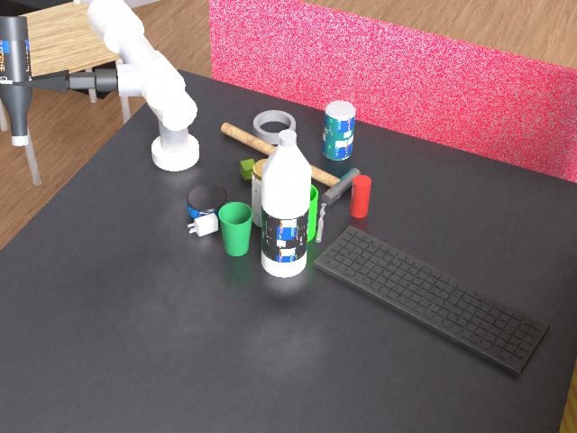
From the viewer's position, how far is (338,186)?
1.749m

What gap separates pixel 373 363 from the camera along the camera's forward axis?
57.27 inches

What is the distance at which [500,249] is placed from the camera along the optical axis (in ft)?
5.458

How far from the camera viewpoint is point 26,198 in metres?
3.052

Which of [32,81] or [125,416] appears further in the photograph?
[32,81]

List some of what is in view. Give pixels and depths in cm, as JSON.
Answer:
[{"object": "bottle", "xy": [15, 72], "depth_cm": 148.8}, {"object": "hammer", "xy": [316, 172], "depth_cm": 178.3}]

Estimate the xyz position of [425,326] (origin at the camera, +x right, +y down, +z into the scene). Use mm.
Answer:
(250, 199, 1513)

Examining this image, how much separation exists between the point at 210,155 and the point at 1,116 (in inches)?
68.59

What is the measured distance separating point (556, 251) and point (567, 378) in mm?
311

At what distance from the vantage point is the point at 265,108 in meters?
1.983

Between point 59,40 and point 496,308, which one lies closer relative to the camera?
point 496,308

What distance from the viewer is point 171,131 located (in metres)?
1.757

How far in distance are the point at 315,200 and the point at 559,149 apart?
2.407 ft

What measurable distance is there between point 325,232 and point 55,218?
1.805ft

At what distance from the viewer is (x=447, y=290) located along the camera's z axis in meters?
1.558

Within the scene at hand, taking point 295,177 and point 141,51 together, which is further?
point 141,51

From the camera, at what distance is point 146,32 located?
3892mm

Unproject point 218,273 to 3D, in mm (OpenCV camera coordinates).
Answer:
(-134, 110, 1597)
